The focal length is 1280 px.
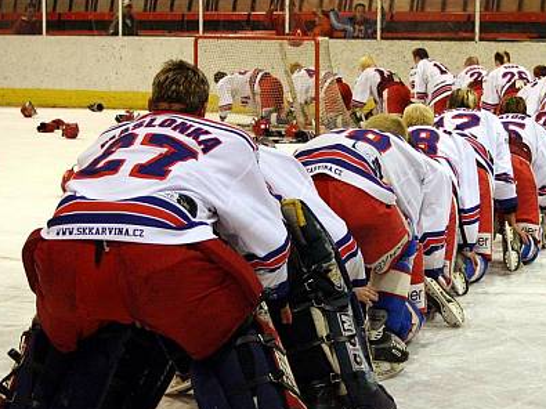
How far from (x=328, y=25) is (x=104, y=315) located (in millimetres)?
14573

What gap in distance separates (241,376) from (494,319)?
7.13 ft

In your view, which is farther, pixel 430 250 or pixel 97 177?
pixel 430 250

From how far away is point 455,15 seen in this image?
1602 centimetres

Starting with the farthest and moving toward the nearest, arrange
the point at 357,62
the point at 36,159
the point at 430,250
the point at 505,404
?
the point at 357,62, the point at 36,159, the point at 430,250, the point at 505,404

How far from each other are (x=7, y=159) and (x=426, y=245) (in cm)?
704

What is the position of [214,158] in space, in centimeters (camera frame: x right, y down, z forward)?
(-13, -10, 288)

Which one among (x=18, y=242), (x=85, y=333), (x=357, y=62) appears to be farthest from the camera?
(x=357, y=62)

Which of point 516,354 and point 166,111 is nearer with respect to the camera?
point 166,111

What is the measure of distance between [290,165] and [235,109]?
9163 mm

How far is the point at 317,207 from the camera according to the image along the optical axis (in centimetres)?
342

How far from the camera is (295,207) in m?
3.21

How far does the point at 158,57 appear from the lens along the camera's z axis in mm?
18181

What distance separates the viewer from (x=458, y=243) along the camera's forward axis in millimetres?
5415

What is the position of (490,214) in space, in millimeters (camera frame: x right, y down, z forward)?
(950, 46, 5586)

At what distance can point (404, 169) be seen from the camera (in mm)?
4241

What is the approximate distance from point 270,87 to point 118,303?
979cm

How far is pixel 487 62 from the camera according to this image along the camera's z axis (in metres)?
15.7

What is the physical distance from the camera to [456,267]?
5400 millimetres

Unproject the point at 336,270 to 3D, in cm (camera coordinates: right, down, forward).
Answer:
(16, 17, 325)

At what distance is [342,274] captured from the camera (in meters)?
3.27

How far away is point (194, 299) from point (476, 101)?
3.74 meters
